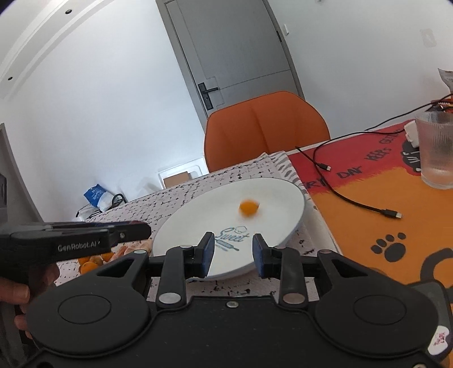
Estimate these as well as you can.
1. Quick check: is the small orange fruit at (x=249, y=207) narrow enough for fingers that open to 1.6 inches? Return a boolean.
true
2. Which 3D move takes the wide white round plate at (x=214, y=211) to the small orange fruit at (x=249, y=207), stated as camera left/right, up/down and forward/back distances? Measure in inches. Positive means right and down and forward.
(+2.1, -0.4, -1.3)
